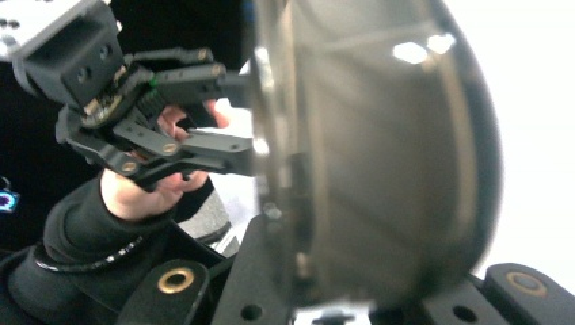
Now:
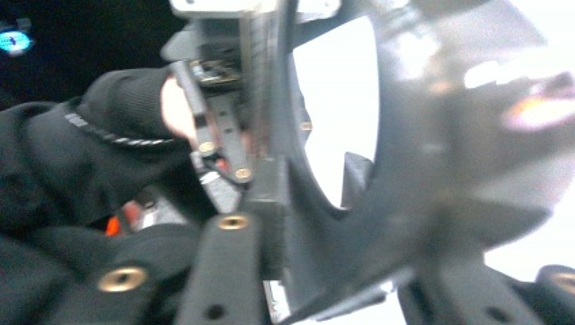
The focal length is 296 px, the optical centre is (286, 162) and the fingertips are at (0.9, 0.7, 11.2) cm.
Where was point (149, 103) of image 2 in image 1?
[104, 221]
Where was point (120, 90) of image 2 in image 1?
[71, 224]
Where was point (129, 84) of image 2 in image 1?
[79, 214]
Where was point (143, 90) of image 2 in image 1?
[91, 213]
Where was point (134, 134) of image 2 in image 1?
[107, 252]
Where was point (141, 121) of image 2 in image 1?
[105, 239]
